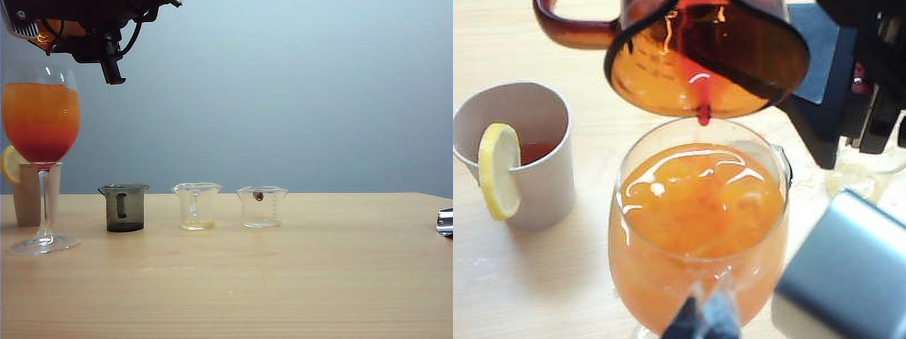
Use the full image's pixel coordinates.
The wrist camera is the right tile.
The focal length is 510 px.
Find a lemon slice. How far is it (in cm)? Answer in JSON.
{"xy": [497, 169], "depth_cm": 29.0}
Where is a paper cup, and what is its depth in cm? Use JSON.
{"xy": [548, 189], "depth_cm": 34.4}
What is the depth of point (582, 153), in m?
0.432
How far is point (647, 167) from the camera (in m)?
0.209
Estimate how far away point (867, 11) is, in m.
0.111
